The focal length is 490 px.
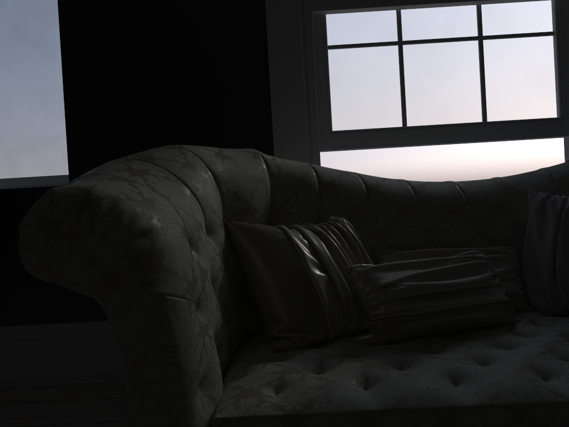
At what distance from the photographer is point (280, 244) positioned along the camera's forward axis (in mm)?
1610

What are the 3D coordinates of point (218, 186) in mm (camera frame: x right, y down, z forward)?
(-228, -126, 1689)

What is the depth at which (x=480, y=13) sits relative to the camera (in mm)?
2621

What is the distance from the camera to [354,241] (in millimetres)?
1787

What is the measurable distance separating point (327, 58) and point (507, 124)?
3.33ft

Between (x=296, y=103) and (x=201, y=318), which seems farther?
(x=296, y=103)

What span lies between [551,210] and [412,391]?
1076 millimetres

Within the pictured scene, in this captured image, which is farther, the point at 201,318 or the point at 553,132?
the point at 553,132

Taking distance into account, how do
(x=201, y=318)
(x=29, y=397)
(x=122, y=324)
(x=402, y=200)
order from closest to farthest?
(x=122, y=324)
(x=201, y=318)
(x=402, y=200)
(x=29, y=397)

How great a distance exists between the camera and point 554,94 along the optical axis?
2632mm

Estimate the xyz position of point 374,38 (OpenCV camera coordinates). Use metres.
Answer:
(0.48, -0.99, 2.64)

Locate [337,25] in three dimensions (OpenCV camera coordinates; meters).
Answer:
(0.28, -1.06, 2.64)

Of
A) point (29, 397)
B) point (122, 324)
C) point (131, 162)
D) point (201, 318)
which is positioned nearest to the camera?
point (122, 324)

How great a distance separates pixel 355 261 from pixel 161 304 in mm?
853

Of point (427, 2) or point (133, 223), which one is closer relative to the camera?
point (133, 223)

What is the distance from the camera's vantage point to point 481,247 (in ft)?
6.42

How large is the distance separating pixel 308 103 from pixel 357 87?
11.4 inches

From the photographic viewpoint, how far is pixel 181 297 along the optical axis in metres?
1.09

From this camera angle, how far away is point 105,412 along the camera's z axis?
224cm

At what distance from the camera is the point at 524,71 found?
2.63 m

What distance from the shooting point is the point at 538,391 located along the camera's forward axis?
3.54 feet

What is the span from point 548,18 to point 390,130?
1.03 meters

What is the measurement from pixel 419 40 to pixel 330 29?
478 mm
